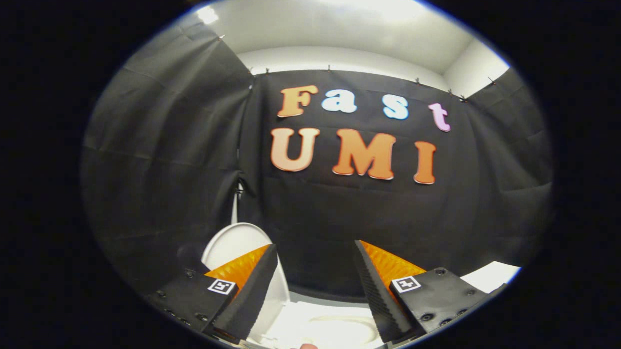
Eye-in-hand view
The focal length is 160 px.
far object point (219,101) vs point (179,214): Point (219,101).
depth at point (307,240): 94 cm.
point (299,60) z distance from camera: 121 cm.
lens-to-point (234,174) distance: 110 cm.
